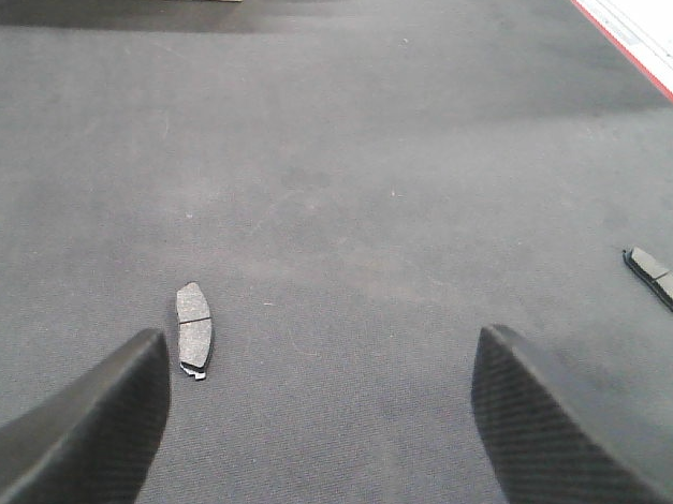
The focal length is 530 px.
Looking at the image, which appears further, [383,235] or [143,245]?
[383,235]

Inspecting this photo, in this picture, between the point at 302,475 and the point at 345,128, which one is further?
the point at 345,128

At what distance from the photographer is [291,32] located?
0.955 meters

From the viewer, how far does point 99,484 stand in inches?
2.95

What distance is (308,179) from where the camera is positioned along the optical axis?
2.367ft

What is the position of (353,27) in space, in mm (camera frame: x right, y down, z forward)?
(33, -429, 996)

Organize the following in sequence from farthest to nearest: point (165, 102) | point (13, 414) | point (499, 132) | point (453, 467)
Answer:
1. point (499, 132)
2. point (165, 102)
3. point (453, 467)
4. point (13, 414)

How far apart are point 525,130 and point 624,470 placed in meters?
0.866

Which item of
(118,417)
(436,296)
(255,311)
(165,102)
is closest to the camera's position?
(118,417)

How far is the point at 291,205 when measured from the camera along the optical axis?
2.258ft

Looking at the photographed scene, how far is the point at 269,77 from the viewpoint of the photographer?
0.858 m

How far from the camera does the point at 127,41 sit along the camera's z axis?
865 millimetres

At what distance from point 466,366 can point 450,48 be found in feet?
2.481

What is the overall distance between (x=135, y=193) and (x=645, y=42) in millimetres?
1027

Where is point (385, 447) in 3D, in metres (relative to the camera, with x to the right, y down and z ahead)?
(0.046, 0.185, 0.513)

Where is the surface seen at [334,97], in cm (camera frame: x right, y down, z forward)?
(-0.4, -25.2, 84.9)

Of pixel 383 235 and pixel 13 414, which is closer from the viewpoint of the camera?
pixel 13 414

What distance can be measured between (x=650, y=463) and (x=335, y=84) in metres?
0.859

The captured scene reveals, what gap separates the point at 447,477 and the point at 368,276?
9.08 inches

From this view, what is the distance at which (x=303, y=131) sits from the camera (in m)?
0.785

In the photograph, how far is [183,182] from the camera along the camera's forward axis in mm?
686

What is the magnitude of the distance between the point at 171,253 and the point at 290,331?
0.170 m

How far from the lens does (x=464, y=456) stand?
0.518 meters
